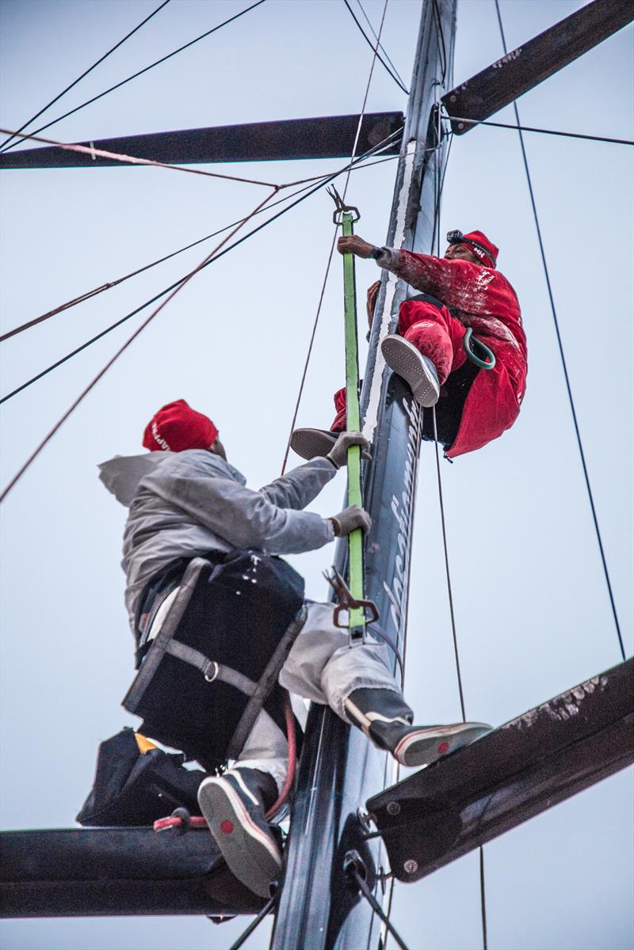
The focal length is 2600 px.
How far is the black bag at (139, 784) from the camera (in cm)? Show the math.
Endpoints: (77, 814), (200, 814)
Physical size ≈ 27.8 cm
Size in the image = 200 - 77 = 123 px
Depth = focal length * physical size / size in the image = 2600 * 27.8 / 123 = 587.6 cm
